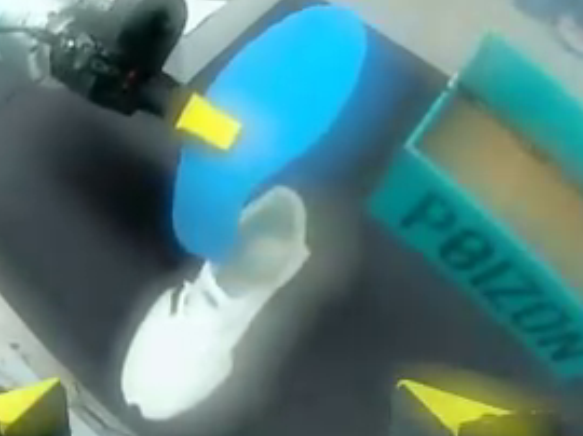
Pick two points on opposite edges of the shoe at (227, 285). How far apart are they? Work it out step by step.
True size ≈ 28.4 cm
Edges: (143, 417), (289, 190)
Size in the image = √((289 - 143)² + (417 - 190)²) = 270 px
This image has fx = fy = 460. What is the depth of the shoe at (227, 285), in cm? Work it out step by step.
Distance from the camera = focal length · true size / size in the image = 460 · 28.4 / 270 = 48.4 cm
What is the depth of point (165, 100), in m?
0.329
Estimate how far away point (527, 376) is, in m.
0.513
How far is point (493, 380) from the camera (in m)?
0.512
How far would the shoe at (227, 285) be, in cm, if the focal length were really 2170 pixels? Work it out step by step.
Distance from the camera = focal length · true size / size in the image = 2170 · 28.4 / 270 = 228.3 cm
